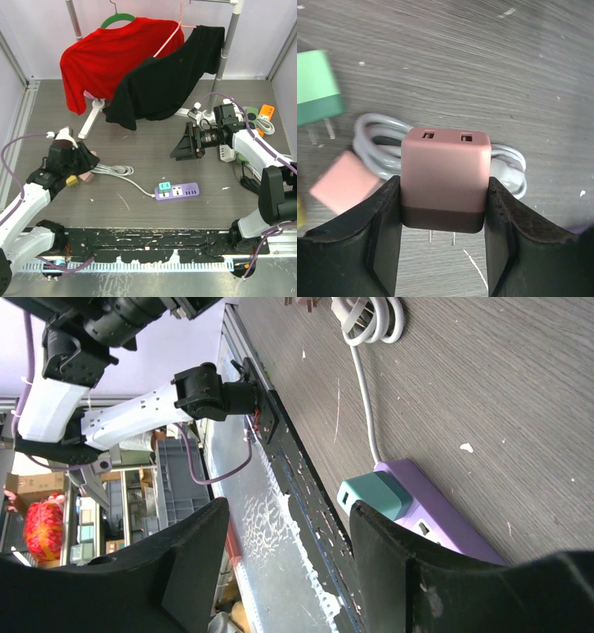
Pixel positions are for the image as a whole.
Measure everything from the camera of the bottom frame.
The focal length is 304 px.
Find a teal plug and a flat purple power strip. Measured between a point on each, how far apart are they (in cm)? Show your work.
Teal plug: at (372, 495), depth ≈ 23.7 cm
Flat purple power strip: at (442, 524), depth ≈ 22.8 cm
Offset in the image plane ≈ 5.5 cm
Depth offset = 23.7 - 22.8 = 0.9 cm
Distance = √(offset in the image plane² + depth offset²) = √(5.5² + 0.9²) = 5.6 cm
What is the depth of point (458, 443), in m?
0.238
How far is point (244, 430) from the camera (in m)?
0.684
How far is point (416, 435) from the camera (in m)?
0.274
